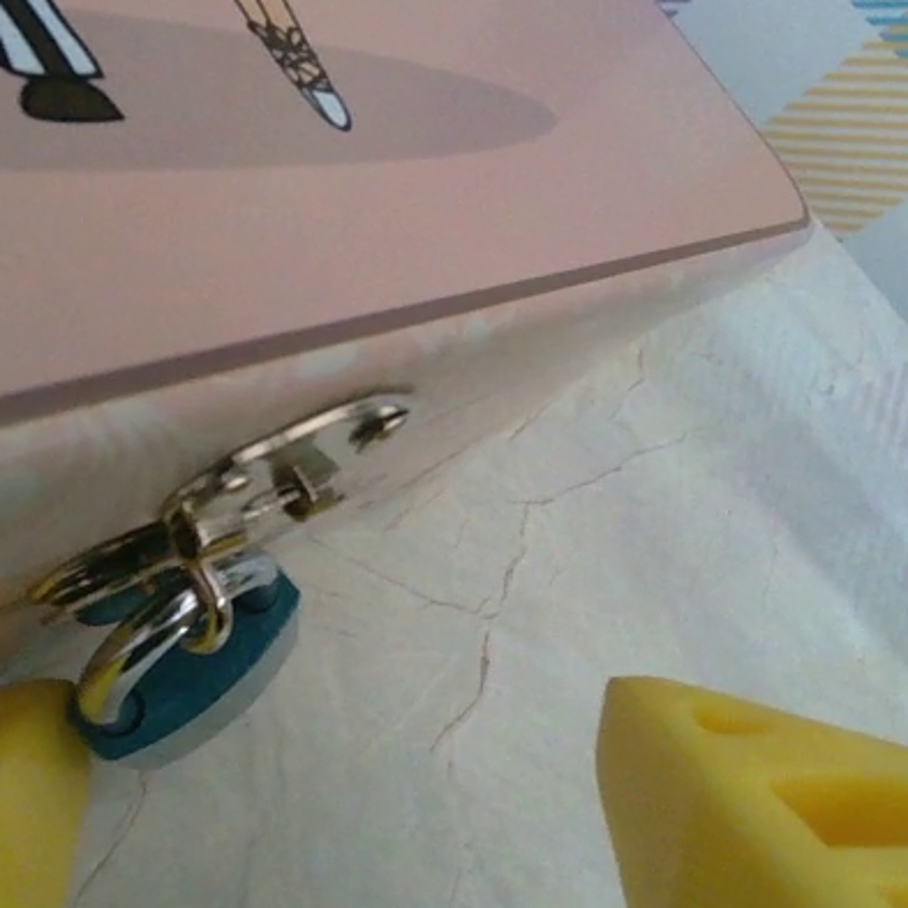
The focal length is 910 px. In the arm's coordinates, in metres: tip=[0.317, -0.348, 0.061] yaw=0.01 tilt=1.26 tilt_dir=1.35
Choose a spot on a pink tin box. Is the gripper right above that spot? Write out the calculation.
Pink tin box: at (188, 264)
Spot straight below the gripper: (154, 828)
Offset right in the image ≈ -0.041 m, ignoring height (the point only appears right of the landing spot because of the viewpoint)
Offset up in the image ≈ 0.005 m
Image right, in the arm's axes = (cos(yaw), sin(yaw)) = (cos(0.01), sin(0.01)) = (1.000, 0.010)
Image up, in the arm's axes = (-sin(yaw), cos(yaw)) = (-0.010, 1.000)
Move = offset right · image right + offset up · image up = -0.041 · (1.000, 0.010) + 0.005 · (-0.010, 1.000) = (-0.041, 0.005) m
New position = tip + move = (0.317, -0.348) + (-0.041, 0.005) = (0.276, -0.343) m
Distance to move = √((-0.041)² + 0.005²) = 0.041 m
Lined up (within 0.02 m)? 0.041 ≥ 0.02, so no
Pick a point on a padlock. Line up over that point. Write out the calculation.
Padlock: at (188, 671)
Spot straight below the gripper: (154, 828)
Offset right in the image ≈ -0.020 m, ignoring height (the point only appears right of the landing spot because of the viewpoint)
Offset up in the image ≈ -0.001 m
Image right, in the arm's axes = (cos(yaw), sin(yaw)) = (cos(0.01), sin(0.01)) = (1.000, 0.010)
Image up, in the arm's axes = (-sin(yaw), cos(yaw)) = (-0.010, 1.000)
Move = offset right · image right + offset up · image up = -0.020 · (1.000, 0.010) + (-0.001) · (-0.010, 1.000) = (-0.020, -0.001) m
New position = tip + move = (0.317, -0.348) + (-0.020, -0.001) = (0.297, -0.349) m
Distance to move = √((-0.020)² + (-0.001)²) = 0.02002 m
Lined up already (within 0.02 m)? 0.02002 ≥ 0.02, so no
